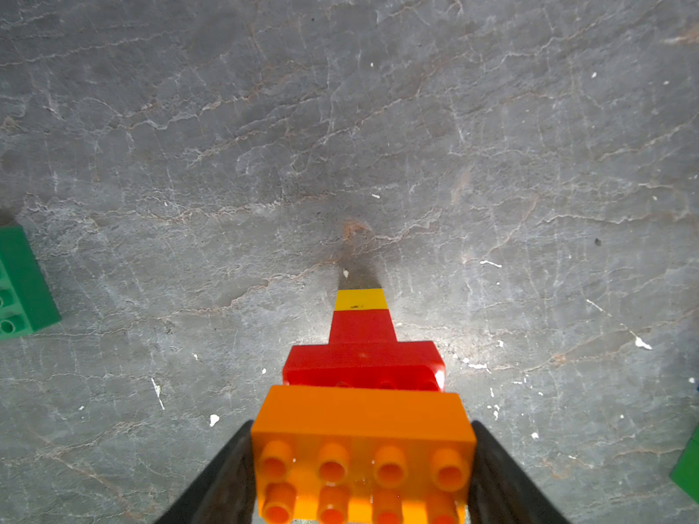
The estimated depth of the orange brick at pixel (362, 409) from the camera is 3.5 inches.
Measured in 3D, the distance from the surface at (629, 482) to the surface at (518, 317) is 7.2 inches.
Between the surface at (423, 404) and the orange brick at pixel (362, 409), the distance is 0.7 inches.
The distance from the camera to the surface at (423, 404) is 3.5 inches.
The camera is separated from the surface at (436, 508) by 3.0 inches.
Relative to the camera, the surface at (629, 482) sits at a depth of 9.2 inches.
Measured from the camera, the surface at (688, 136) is 7.1 inches away.
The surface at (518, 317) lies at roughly 8.1 inches from the camera.
